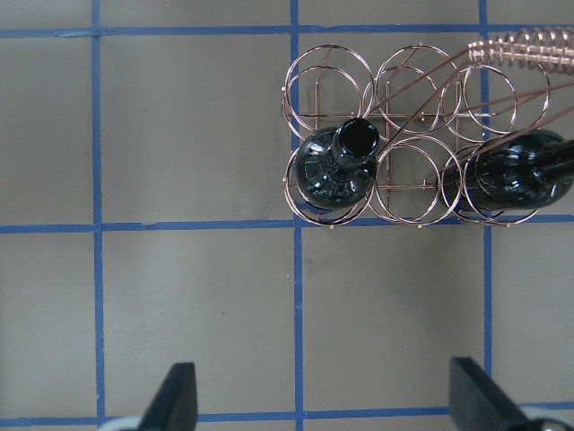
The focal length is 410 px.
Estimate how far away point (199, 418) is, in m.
0.512
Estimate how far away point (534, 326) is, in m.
0.521
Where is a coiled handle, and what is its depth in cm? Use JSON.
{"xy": [547, 47], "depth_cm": 19.1}
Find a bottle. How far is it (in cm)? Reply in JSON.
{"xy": [339, 152], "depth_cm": 26.5}
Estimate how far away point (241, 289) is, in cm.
51.2
